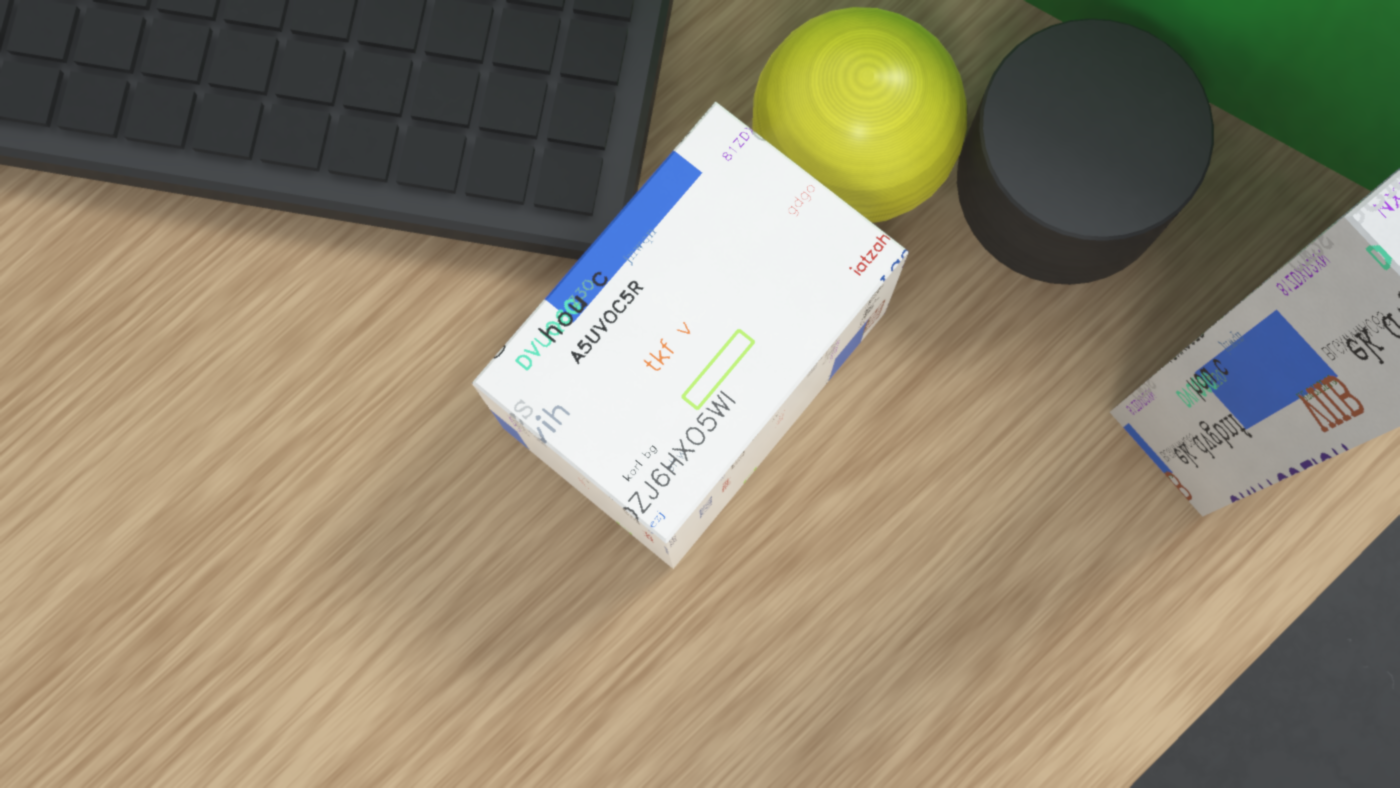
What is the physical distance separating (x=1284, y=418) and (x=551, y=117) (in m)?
0.21

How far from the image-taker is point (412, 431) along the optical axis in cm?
46.7

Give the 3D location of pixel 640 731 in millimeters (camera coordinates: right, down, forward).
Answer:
(-16, 89, 451)

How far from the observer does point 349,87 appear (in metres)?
0.47

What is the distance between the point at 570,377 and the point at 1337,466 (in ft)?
0.70

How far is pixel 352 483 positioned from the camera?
46.4 cm

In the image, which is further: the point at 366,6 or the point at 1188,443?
the point at 366,6

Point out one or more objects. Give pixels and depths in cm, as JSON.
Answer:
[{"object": "ball", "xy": [865, 108], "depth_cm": 42.5}]

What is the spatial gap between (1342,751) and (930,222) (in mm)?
802

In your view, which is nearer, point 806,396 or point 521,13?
point 806,396

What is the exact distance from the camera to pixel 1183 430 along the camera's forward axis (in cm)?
42.7

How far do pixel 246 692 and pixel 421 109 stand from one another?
6.44 inches

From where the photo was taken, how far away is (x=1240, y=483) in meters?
0.42

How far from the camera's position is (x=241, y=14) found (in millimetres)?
473

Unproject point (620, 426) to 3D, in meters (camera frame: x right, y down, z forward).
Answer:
(-0.019, 0.008, 0.403)

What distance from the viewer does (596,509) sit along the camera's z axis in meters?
0.46

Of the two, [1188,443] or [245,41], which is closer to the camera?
[1188,443]

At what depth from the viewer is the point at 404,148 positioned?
0.47 metres
